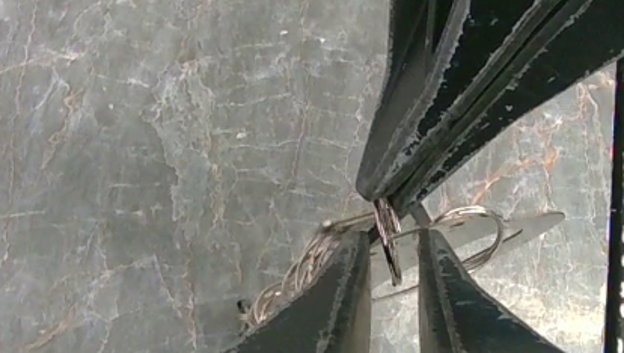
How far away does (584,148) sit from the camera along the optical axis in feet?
1.27

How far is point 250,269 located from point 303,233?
0.112 ft

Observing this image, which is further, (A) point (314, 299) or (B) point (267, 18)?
(B) point (267, 18)

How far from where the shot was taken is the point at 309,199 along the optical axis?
36.9cm

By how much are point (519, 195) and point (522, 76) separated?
0.926 ft

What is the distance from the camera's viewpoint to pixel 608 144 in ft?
1.28

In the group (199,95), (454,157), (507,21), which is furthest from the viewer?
(199,95)

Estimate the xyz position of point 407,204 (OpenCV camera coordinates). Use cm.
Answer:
(2.1, 0.6, 14.1)

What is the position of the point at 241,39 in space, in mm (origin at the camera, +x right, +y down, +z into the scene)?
(-41, -83, 402)

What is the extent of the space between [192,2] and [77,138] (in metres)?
0.11

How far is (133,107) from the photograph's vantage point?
1.260 feet

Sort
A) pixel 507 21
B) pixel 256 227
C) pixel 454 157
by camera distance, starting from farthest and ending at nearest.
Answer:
1. pixel 256 227
2. pixel 454 157
3. pixel 507 21

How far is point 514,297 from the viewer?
355 mm

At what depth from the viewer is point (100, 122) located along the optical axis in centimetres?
38.0

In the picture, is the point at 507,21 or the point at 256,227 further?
the point at 256,227

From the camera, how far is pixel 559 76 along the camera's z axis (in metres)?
0.11

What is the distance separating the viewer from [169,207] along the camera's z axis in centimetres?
36.5

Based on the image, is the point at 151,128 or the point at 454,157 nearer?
the point at 454,157

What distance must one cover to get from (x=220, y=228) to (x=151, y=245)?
36 millimetres

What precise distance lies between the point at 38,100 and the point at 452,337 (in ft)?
1.14

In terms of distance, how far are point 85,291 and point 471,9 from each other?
0.973ft

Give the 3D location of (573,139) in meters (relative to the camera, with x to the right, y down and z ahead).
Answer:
(0.163, -0.023, 0.389)

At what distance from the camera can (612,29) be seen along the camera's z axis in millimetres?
97
